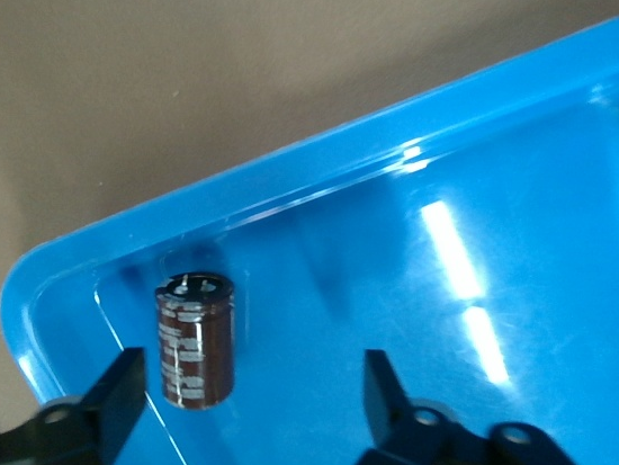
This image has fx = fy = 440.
Planning a pinch grasp on the dark brown electrolytic capacitor: how wide is it? I need it in centimeters. -> 2.6
Before I go further, how long is the dark brown electrolytic capacitor? I need it in centimeters. -> 4.8
What is the depth value of the dark brown electrolytic capacitor? I need it in centimeters. -> 14.6
For this image, determine the depth of the tray. I need it in centimeters. -> 15.4
Distance of the dark brown electrolytic capacitor at pixel (194,341) relative to the tray at pixel (458,164)? I need it in centimeters. -> 11.0
